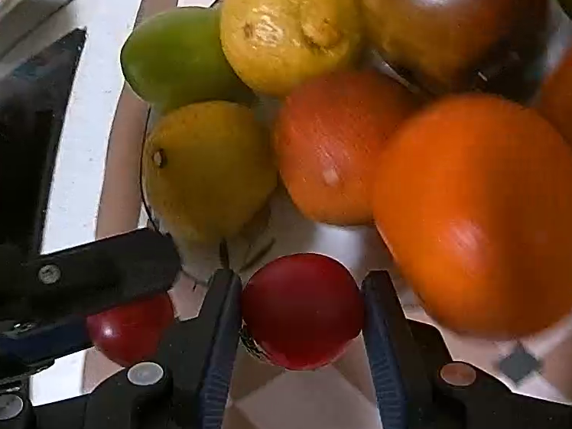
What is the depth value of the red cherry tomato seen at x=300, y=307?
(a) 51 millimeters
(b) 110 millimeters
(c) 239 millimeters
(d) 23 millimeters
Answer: b
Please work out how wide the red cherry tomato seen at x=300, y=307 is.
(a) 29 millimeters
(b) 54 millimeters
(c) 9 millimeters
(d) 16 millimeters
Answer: a
